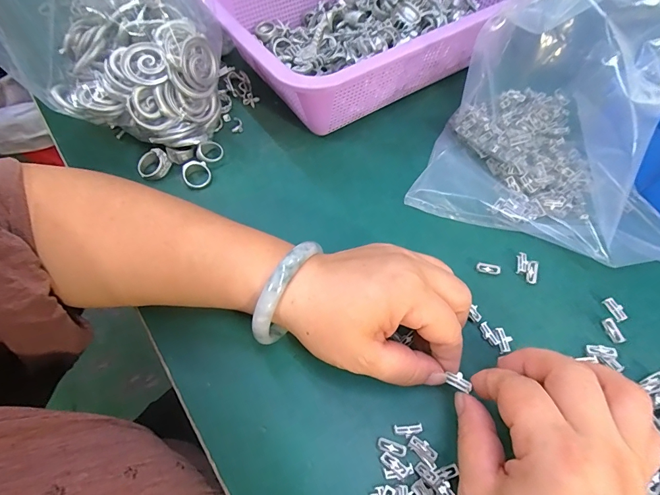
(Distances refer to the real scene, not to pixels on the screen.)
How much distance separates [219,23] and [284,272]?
245mm

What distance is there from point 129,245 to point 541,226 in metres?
0.296

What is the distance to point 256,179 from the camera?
321 millimetres

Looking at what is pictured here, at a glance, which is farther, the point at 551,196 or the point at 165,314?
the point at 551,196

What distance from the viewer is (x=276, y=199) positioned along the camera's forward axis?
0.312 metres

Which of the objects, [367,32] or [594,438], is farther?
[367,32]

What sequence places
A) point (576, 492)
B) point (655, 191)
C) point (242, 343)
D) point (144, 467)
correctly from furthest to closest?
point (655, 191)
point (242, 343)
point (144, 467)
point (576, 492)

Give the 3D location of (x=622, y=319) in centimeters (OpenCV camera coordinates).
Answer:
(20.1, 5.0, 25.2)

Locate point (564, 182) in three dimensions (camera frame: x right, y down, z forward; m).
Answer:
(0.196, -0.054, 0.306)

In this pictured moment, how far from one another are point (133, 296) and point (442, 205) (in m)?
0.239

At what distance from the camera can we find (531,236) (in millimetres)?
291

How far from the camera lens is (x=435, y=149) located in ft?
1.081

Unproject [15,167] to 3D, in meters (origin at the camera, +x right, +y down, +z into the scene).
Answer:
(-0.195, -0.050, 0.227)

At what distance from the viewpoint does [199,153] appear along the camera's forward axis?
0.328 metres

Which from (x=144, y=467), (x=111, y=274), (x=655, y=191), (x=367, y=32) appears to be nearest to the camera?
(x=144, y=467)

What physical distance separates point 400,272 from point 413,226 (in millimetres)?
115

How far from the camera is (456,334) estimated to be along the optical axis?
0.648ft

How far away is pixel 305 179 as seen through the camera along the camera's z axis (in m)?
0.328

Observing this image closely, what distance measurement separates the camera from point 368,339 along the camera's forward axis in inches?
7.47

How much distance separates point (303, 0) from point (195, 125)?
220 mm

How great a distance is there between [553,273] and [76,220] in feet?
1.074

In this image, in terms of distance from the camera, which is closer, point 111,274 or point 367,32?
point 111,274

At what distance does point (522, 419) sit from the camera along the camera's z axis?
161 mm
